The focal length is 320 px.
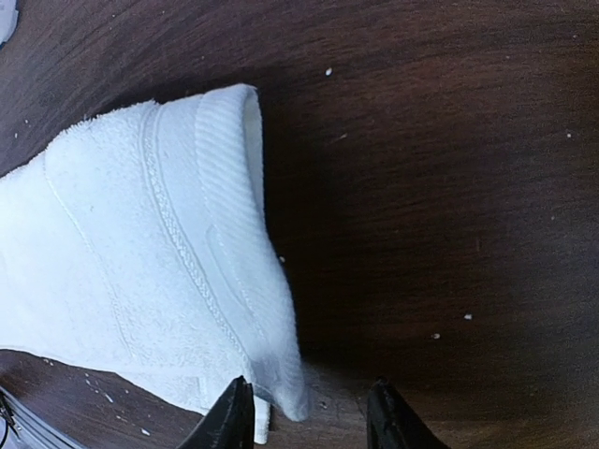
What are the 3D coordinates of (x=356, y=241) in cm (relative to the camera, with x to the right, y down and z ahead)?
(1.5, 0.6, 9.3)

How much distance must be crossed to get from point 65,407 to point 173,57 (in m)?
0.292

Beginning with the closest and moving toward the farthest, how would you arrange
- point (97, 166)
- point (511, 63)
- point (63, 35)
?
point (511, 63) < point (97, 166) < point (63, 35)

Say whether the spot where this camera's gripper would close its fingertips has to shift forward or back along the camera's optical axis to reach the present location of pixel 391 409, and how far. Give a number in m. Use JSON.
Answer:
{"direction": "back", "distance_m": 0.022}

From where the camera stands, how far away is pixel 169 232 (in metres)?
0.090

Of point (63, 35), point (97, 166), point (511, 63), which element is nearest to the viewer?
point (511, 63)

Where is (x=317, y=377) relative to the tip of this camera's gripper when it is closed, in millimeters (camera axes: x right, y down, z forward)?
(3, 1, 13)

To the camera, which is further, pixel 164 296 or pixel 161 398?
pixel 161 398

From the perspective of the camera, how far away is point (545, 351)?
0.078 metres

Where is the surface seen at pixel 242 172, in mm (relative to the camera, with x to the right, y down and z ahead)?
(-15, -12, 77)

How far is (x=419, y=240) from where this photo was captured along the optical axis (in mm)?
87

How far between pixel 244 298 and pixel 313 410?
5.8 cm

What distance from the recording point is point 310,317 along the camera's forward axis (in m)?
0.102

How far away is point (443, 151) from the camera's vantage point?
8.1 centimetres

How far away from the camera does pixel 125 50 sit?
109 millimetres

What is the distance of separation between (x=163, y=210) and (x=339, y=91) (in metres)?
0.062

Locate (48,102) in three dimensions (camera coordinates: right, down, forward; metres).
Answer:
(-0.148, -0.070, 0.133)

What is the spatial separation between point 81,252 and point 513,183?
0.164 m

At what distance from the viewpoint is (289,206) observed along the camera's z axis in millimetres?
97

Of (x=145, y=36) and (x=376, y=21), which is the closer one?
(x=376, y=21)

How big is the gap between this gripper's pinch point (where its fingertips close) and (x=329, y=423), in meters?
0.029

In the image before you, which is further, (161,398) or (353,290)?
(161,398)

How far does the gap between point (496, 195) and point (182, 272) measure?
97 millimetres

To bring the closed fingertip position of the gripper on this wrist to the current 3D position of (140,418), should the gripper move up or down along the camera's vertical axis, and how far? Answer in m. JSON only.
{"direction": "down", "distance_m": 0.063}

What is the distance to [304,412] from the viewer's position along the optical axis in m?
0.102

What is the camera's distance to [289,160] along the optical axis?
0.312 ft

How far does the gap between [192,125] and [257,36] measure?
41 mm
